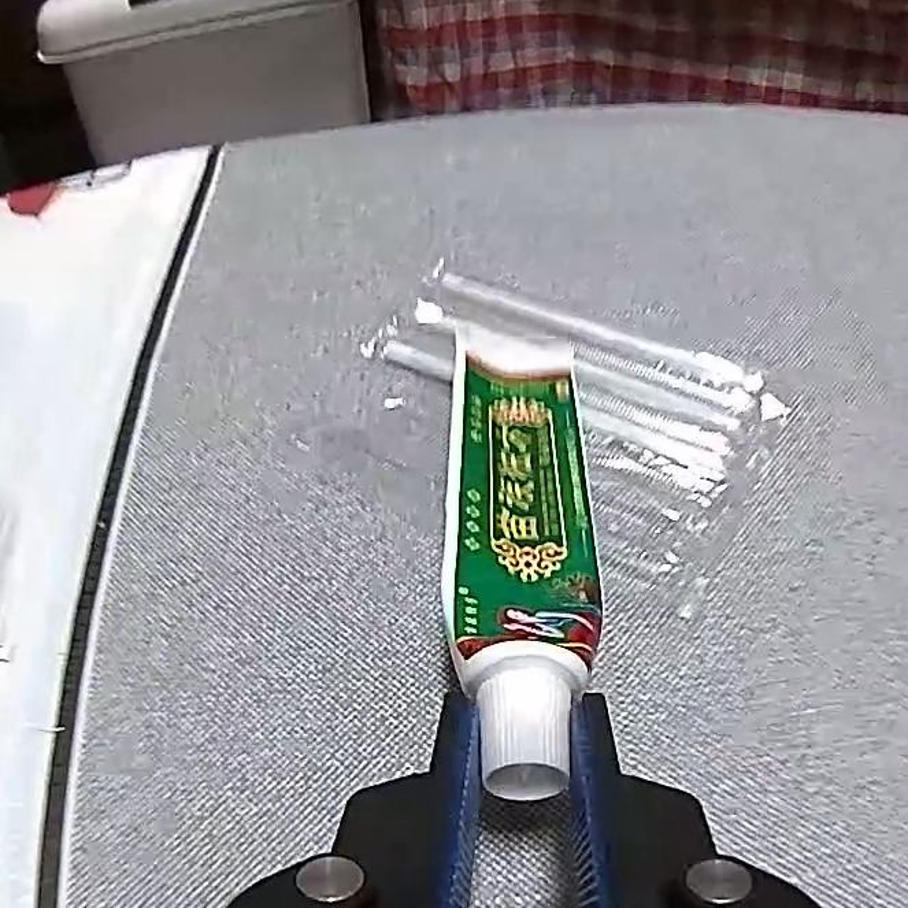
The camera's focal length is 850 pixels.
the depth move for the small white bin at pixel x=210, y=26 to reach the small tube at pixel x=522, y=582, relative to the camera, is closer
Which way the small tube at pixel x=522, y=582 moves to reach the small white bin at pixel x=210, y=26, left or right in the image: left.
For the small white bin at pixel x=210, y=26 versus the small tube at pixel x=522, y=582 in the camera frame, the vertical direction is up.
